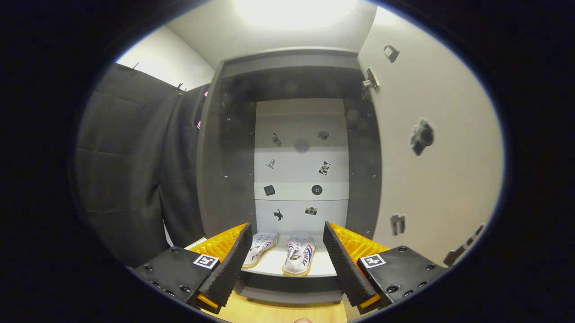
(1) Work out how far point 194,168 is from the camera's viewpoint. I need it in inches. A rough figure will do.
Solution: 26
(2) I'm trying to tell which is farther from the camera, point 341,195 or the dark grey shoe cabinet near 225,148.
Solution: point 341,195
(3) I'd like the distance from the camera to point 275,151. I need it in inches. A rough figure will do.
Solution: 20
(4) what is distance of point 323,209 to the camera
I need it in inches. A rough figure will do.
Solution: 19
